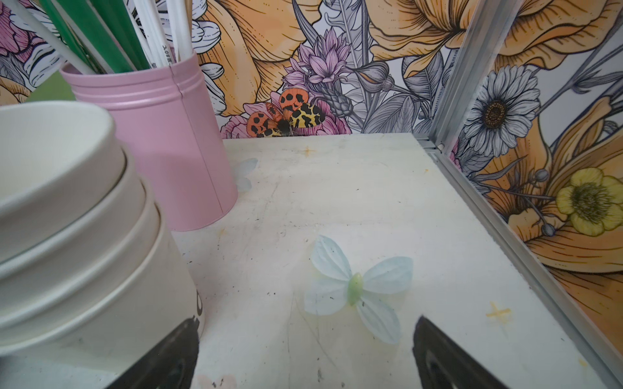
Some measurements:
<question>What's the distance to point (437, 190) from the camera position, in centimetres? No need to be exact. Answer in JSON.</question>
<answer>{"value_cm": 31}</answer>
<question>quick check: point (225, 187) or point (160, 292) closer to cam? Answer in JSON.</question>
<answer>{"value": "point (160, 292)"}</answer>
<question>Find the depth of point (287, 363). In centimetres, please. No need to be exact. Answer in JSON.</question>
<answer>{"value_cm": 17}</answer>
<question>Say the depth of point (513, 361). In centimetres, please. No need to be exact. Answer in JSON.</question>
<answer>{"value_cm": 17}</answer>
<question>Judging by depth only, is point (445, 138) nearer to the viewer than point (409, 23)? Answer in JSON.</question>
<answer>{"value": false}</answer>
